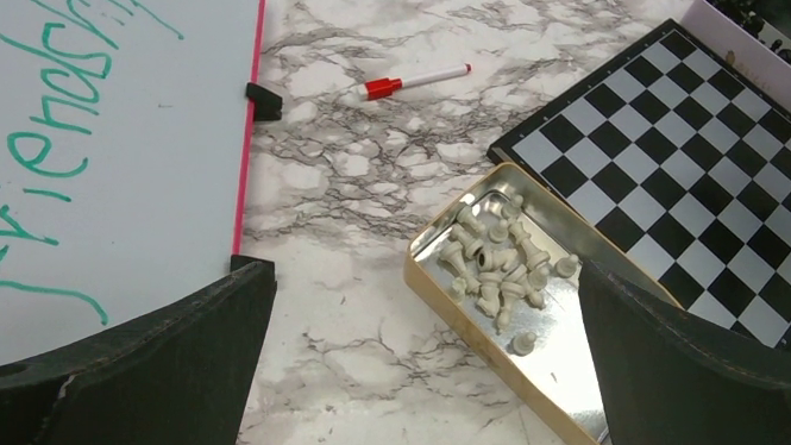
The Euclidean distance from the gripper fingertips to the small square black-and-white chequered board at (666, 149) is 38.6 centimetres.
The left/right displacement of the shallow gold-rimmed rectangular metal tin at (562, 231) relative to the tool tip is 9.9 centimetres to the right.
